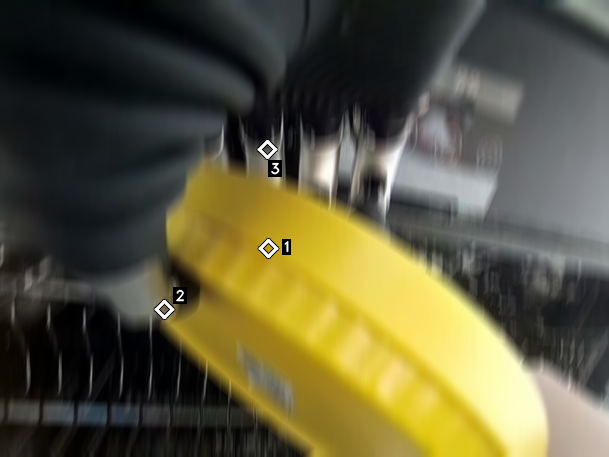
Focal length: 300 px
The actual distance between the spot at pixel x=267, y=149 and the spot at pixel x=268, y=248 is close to 6.1 cm.
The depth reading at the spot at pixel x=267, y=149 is 12.8 cm.
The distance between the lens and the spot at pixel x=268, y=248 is 8.4 cm.
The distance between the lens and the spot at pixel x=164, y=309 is 9.0 cm.
